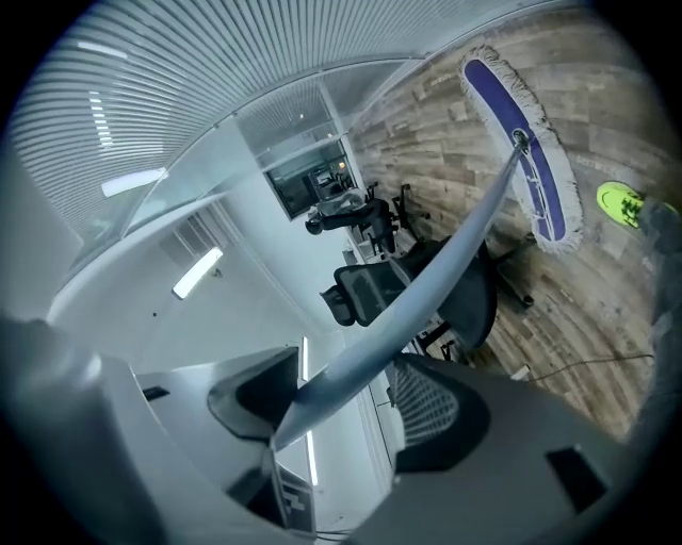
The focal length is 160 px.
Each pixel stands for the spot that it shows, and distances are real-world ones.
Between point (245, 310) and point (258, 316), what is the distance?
0.426m

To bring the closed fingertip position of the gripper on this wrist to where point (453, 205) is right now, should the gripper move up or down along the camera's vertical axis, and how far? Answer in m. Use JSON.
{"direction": "up", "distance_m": 0.630}

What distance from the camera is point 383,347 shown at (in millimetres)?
96

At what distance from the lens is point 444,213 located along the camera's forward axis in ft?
4.310

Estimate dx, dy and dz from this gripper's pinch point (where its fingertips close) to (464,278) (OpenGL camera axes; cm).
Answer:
(58.4, 3.2, -56.7)

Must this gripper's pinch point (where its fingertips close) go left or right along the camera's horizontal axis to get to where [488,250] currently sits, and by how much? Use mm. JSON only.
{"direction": "right", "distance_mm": 1062}

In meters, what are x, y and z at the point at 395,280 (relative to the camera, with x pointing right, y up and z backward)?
(0.349, -0.044, -1.061)

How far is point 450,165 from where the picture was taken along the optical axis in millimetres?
958

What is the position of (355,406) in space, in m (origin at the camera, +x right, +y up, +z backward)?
(0.308, -3.693, -3.755)

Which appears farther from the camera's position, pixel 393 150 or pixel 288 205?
pixel 288 205

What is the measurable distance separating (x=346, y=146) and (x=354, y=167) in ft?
1.730

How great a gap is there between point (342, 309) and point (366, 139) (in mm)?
2646

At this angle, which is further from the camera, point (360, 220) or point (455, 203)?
point (360, 220)

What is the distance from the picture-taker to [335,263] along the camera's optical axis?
435.8cm

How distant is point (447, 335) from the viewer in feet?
7.466

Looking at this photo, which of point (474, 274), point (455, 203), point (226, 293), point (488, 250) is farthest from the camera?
point (226, 293)

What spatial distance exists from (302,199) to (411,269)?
3.620m

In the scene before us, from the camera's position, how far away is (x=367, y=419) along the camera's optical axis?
11.185ft

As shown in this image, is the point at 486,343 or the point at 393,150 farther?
the point at 393,150

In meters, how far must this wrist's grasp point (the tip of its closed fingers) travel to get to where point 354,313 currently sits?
1.190

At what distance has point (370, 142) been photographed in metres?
2.066

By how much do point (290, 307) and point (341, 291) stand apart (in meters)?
4.025

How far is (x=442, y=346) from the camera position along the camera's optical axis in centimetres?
245.5

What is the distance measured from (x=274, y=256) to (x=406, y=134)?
143.44 inches

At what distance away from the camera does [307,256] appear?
4.062 metres

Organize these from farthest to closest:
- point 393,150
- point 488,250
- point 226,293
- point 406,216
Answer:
point 226,293, point 406,216, point 393,150, point 488,250

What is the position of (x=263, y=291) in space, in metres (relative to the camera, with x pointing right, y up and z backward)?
(-2.300, -0.491, -4.311)
